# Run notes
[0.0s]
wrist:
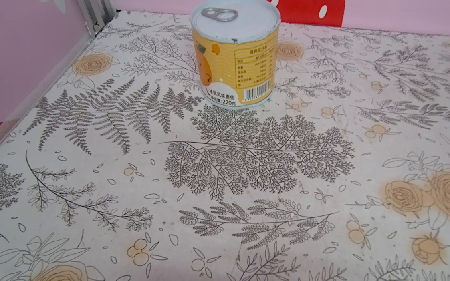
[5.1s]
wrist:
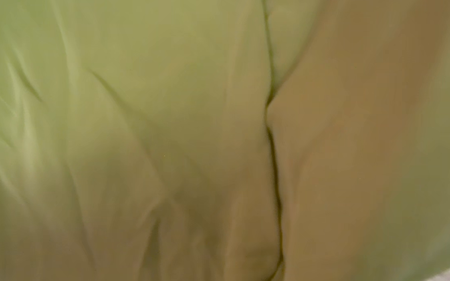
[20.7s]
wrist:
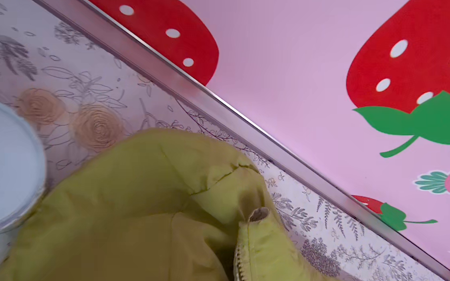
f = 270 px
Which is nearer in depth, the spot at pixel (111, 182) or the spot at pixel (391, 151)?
The spot at pixel (111, 182)
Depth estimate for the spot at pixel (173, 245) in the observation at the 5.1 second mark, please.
0.133 meters
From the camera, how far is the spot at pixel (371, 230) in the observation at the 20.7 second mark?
0.425 meters
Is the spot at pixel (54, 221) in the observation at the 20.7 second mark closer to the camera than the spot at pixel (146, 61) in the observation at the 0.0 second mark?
Yes
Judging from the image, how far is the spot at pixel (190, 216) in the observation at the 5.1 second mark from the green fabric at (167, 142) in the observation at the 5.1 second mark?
0.038 meters
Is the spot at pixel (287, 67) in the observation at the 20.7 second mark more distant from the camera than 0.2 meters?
Yes
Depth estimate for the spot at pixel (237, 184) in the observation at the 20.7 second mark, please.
0.237 meters
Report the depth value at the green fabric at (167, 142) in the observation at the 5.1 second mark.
0.146 meters
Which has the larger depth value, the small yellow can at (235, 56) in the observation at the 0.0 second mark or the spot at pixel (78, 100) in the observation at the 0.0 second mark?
The spot at pixel (78, 100) in the observation at the 0.0 second mark
